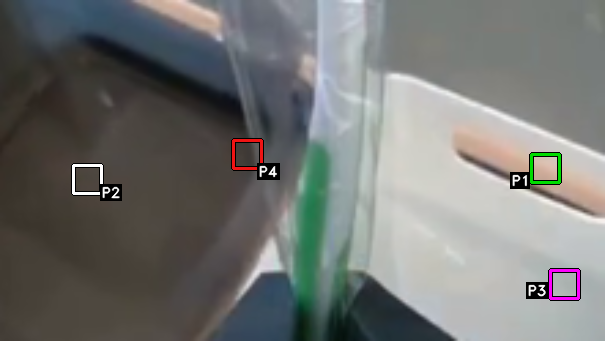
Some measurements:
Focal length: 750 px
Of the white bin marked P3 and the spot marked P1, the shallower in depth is the spot marked P1.
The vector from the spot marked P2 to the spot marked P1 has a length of seven inches.
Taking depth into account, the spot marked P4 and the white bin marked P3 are five inches apart.
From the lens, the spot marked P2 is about twelve inches away.
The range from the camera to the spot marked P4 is twelve inches.
